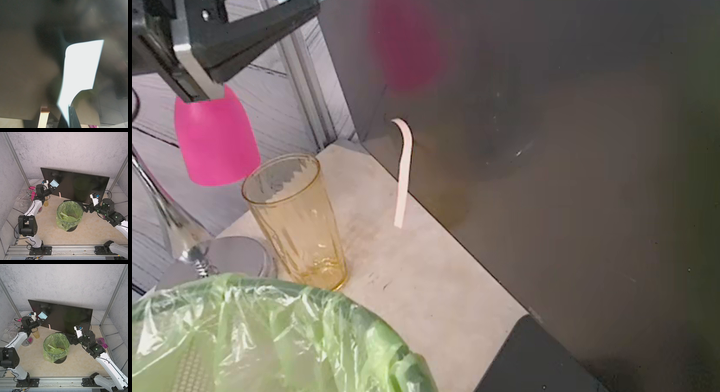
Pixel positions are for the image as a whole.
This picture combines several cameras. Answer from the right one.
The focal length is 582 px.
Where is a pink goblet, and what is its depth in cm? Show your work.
Pixel: (216, 146)
Opposite edges: (180, 149), (251, 127)
Size in pixels = √((251 − 180)² + (149 − 127)²) = 74 px
Real size ≈ 7.5 cm
Depth = focal length × real size / size in pixels = 582 × 7.5 / 74 = 59.0 cm
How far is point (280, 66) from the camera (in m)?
0.793
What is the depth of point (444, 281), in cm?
60.6
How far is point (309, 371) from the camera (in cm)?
26.8
